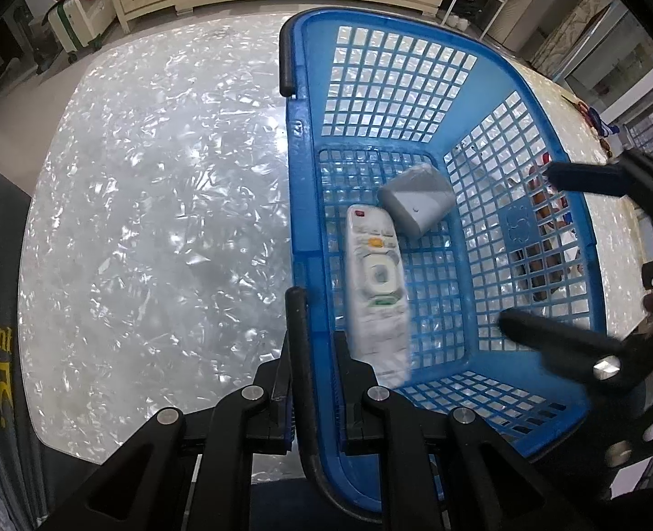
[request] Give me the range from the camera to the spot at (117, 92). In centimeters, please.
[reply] 24 centimeters
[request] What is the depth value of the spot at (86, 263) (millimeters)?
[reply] 199 millimeters
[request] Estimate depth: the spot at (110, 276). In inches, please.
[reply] 8 inches
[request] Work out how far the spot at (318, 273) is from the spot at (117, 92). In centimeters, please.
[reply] 40 centimeters
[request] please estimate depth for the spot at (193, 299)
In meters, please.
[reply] 0.21 meters
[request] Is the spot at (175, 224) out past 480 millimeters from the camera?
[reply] no
